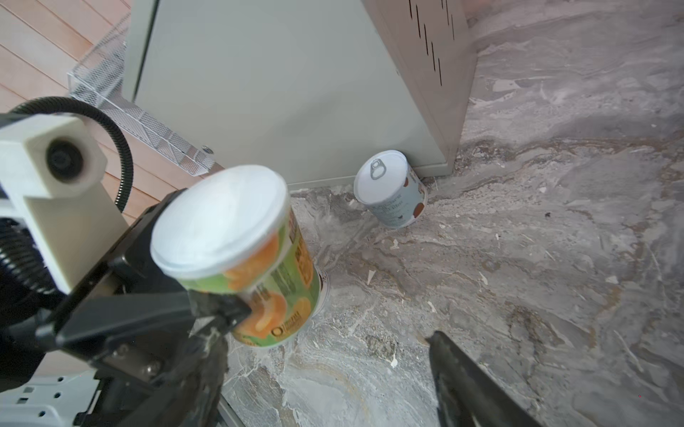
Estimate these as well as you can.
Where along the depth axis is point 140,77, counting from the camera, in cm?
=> 39.8 cm
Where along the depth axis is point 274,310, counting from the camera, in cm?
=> 12.4 cm
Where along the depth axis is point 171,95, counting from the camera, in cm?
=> 41.0 cm
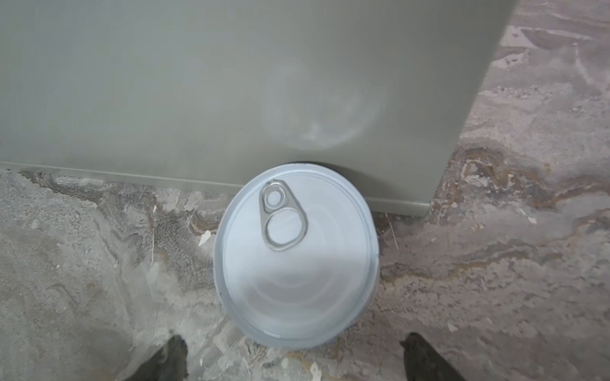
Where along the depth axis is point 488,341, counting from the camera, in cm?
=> 13.4 cm
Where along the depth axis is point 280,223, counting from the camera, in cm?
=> 12.1 cm
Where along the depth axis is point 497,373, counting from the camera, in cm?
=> 12.9 cm
